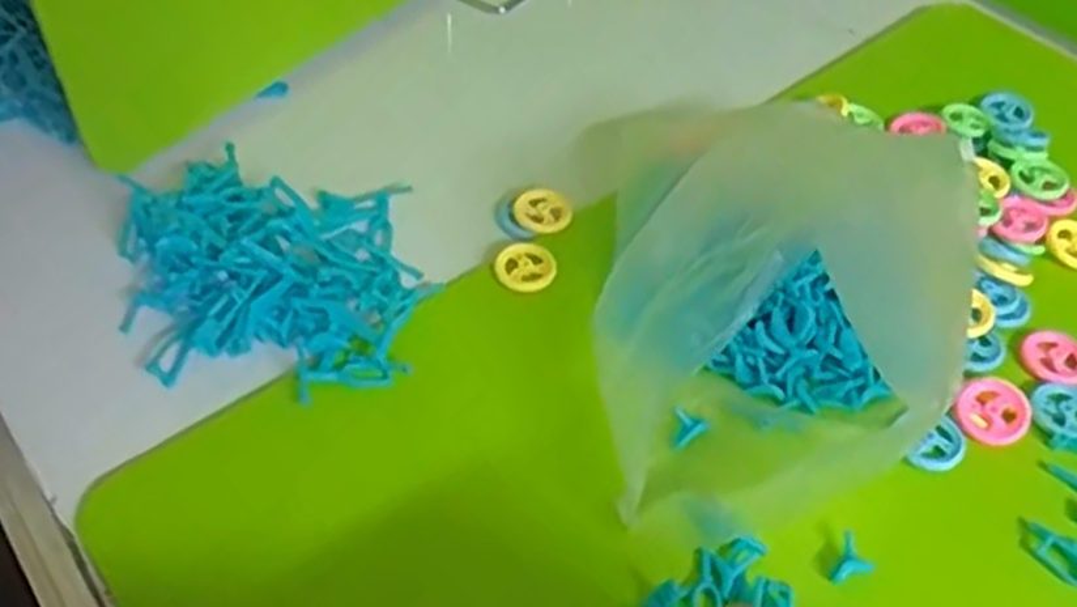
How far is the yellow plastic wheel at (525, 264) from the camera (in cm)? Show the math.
Endpoints: (492, 268), (557, 268)
Physical size ~ 3.0 cm
Apparent size = 557 - 492 = 65 px
Focal length ~ 1010 px
Distance from the camera = focal length * physical size / apparent size = 1010 * 3.0 / 65 = 46.6 cm
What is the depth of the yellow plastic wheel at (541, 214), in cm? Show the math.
Endpoints: (511, 211), (572, 211)
Physical size ~ 3.0 cm
Apparent size = 572 - 511 = 61 px
Distance from the camera = focal length * physical size / apparent size = 1010 * 3.0 / 61 = 49.7 cm
